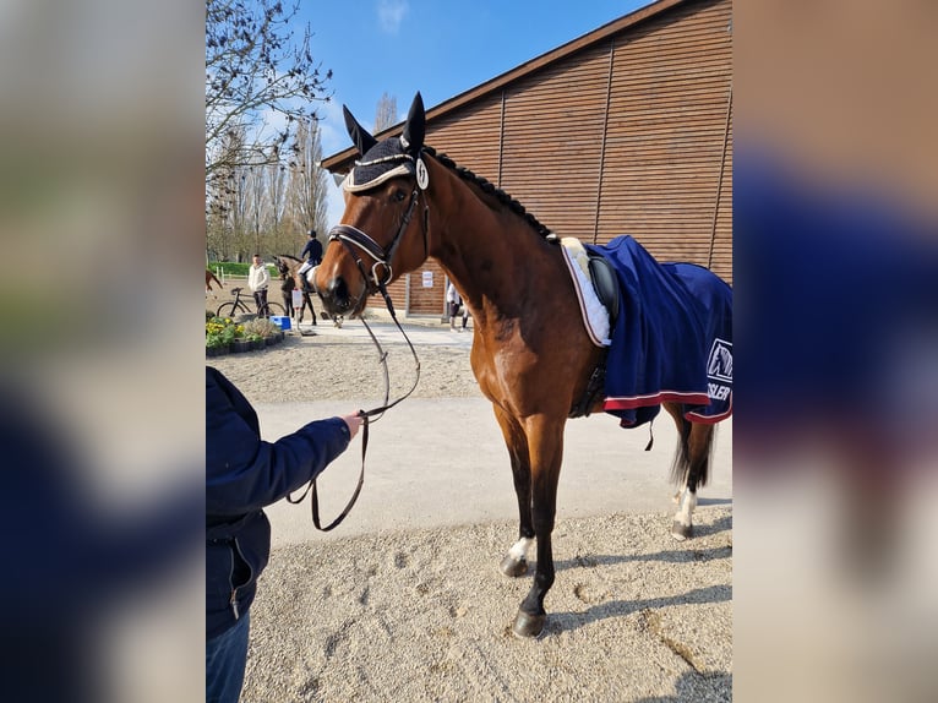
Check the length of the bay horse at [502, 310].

~2.18 m

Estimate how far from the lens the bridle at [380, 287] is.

~1.96 m

